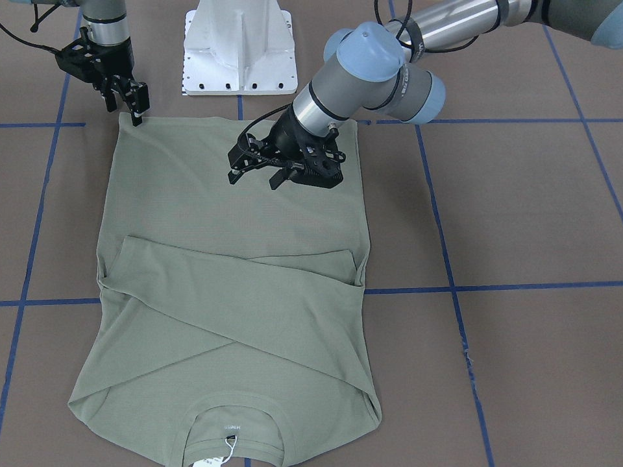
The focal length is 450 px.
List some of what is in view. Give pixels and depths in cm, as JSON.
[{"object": "white shirt price tag", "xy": [211, 461], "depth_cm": 71.6}]
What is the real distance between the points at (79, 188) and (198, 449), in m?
0.556
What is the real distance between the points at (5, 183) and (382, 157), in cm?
79.0
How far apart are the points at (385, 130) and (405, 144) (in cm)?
5.5
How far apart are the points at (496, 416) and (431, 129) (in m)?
0.608
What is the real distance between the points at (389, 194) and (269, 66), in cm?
41.8
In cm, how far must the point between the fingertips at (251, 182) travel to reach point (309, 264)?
19.6
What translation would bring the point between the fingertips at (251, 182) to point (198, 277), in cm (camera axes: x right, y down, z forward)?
-10.1, 17.1, 4.9
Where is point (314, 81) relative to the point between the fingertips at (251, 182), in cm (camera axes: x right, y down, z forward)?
9.4, -11.7, -17.3
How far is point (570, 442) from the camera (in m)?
0.754
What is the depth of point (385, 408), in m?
0.760
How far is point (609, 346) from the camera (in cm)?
82.1
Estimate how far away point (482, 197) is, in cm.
95.2
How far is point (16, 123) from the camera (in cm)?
97.2
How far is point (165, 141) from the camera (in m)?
0.961
